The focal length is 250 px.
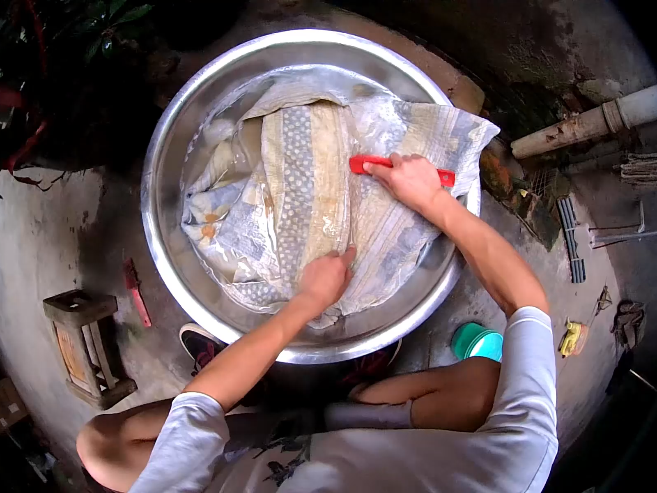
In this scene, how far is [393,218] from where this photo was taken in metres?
0.483

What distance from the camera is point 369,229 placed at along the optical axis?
1.622 feet

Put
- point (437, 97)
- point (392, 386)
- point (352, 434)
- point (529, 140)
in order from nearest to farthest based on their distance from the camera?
1. point (352, 434)
2. point (392, 386)
3. point (437, 97)
4. point (529, 140)

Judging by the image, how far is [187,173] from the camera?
0.471 metres

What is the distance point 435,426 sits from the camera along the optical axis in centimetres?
22.6

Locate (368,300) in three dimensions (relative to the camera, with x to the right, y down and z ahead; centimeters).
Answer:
(8.4, 11.2, 51.1)

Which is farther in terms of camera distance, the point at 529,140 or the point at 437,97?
the point at 529,140

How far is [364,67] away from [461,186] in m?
0.366

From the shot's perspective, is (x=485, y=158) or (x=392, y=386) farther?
(x=485, y=158)

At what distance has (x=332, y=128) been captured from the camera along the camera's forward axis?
1.505 ft

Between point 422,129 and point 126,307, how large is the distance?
0.922 metres

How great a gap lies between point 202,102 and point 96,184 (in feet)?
1.652

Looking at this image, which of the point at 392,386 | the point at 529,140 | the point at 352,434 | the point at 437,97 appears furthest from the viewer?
the point at 529,140

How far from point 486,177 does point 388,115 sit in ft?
1.249

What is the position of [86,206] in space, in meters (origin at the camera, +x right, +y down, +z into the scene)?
(-0.801, -0.128, 0.538)

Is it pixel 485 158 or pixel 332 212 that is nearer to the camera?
pixel 332 212

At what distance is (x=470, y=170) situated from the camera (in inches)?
16.09

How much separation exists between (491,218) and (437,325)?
1.155ft

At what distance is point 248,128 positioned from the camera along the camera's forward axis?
0.471 m

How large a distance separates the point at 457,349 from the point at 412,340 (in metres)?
0.145

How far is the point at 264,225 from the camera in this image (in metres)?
0.485

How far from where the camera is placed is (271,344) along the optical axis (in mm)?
330

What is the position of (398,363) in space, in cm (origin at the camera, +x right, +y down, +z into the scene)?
(20.6, 33.5, 65.1)
